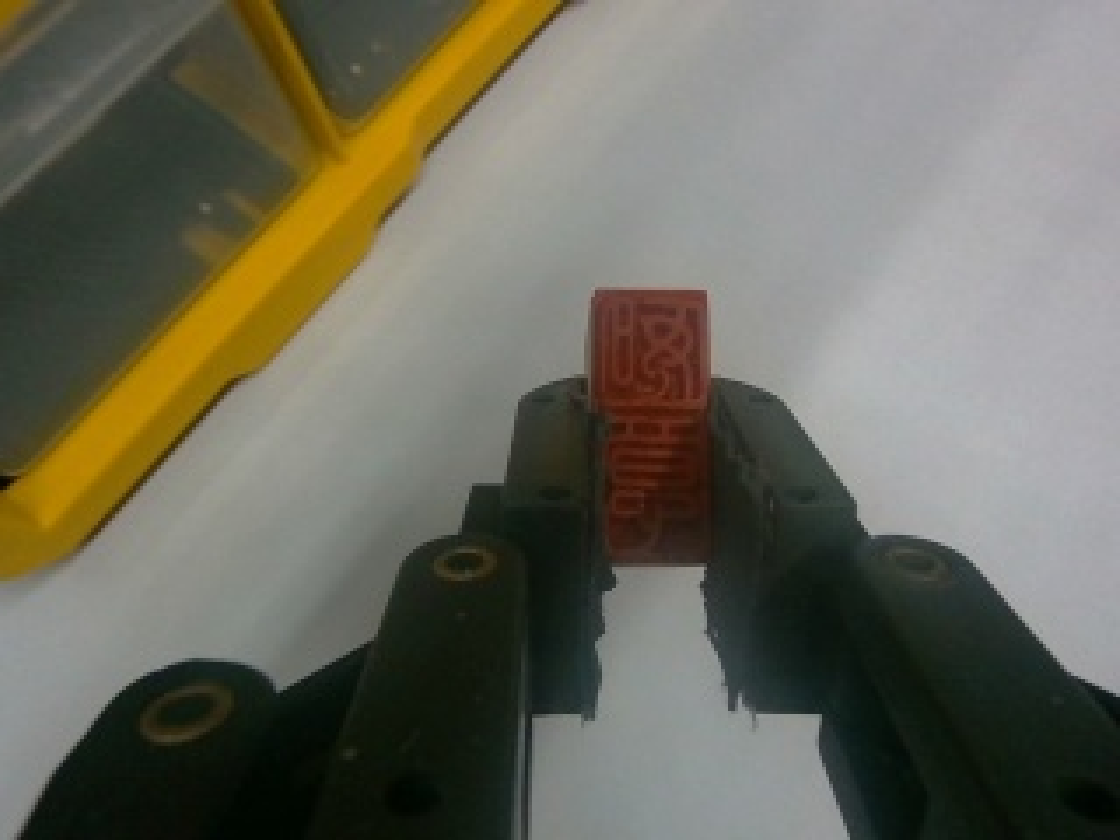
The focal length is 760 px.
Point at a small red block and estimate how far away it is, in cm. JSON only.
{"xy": [649, 428], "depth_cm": 10.7}
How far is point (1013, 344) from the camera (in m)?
0.208
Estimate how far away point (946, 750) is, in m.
0.053
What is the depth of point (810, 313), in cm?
21.4
